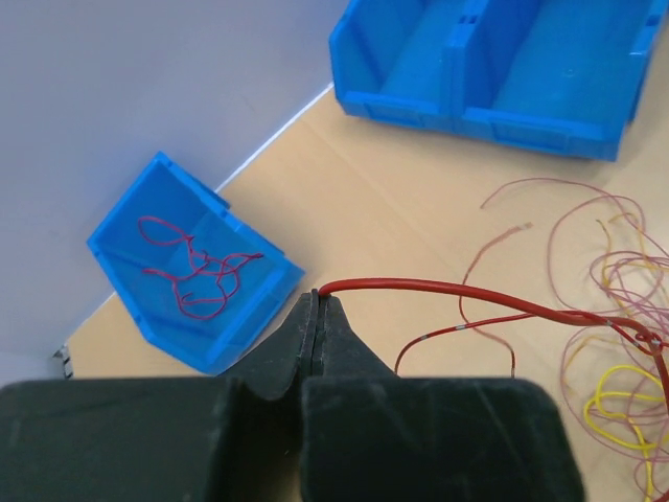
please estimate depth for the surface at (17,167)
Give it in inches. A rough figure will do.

About 18 in.

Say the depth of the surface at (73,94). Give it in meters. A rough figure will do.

I'd estimate 0.44 m.

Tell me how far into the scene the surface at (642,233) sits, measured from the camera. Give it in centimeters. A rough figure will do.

That's 35 cm.

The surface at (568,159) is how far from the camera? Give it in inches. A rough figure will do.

It's roughly 16 in from the lens.

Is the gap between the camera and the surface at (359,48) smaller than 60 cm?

yes

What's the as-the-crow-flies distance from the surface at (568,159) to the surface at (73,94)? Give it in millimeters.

522 mm or so.

